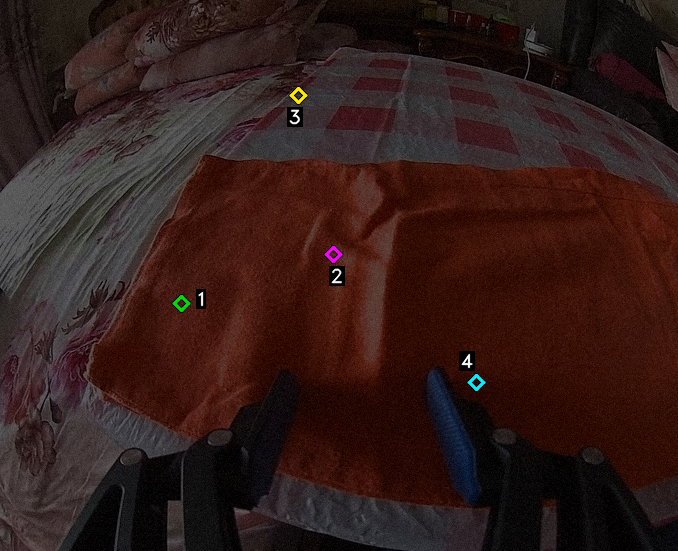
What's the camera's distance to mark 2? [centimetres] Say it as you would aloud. Sixteen centimetres
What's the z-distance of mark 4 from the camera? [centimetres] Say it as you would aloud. Twelve centimetres
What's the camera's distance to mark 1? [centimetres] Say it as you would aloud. Fifteen centimetres
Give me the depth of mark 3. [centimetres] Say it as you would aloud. Thirty-three centimetres
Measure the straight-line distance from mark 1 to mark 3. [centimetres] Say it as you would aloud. Twenty-nine centimetres
